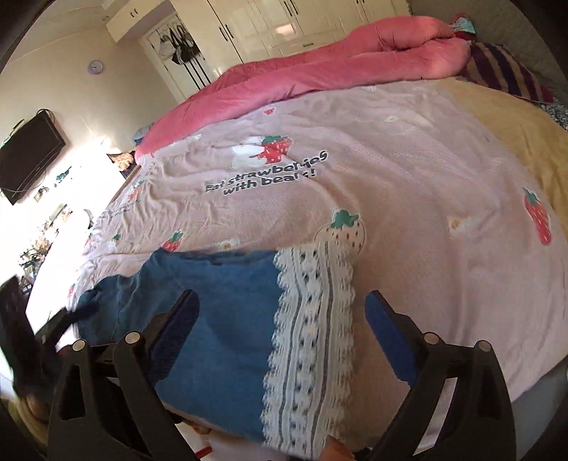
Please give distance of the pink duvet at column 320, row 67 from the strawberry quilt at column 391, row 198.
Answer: 579 millimeters.
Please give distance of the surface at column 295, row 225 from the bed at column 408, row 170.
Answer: 173 millimeters.
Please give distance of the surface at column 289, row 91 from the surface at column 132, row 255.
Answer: 649 millimeters.
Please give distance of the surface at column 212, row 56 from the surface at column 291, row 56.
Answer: 1694 millimeters.
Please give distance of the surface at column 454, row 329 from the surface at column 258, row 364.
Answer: 174 millimeters.
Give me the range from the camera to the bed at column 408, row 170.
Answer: 249 millimeters.
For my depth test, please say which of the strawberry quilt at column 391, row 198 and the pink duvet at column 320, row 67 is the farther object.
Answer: The pink duvet.
